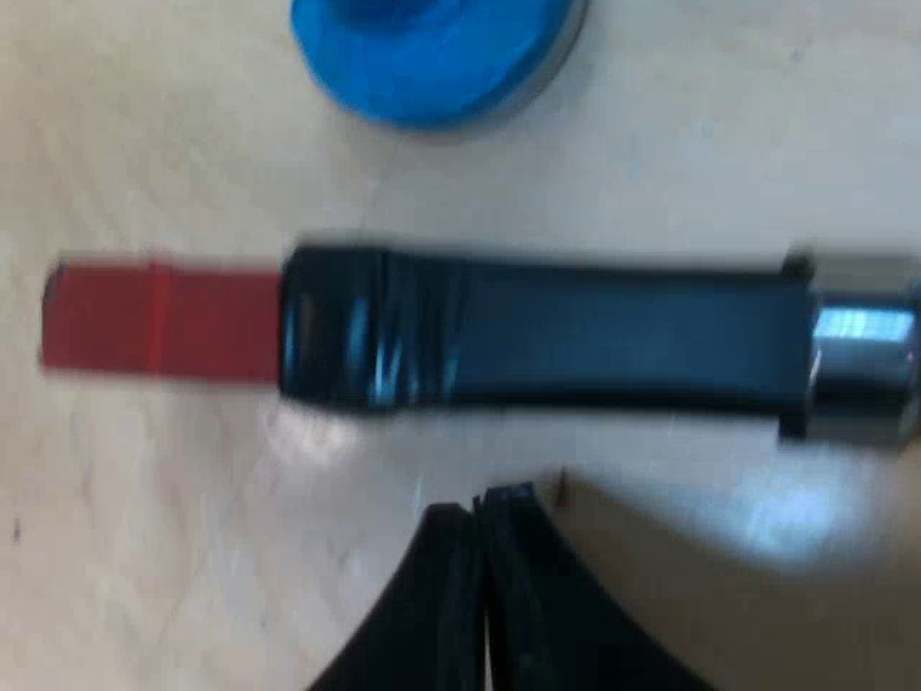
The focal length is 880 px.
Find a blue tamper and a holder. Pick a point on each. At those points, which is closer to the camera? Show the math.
Blue tamper: pixel (430, 51), depth ≈ 13.5 cm
Holder: pixel (576, 353), depth ≈ 10.7 cm
Compare the depths: 10.7 < 13.5
Closer: holder
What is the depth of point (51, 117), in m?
0.186
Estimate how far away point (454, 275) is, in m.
0.113
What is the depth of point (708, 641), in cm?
11.9
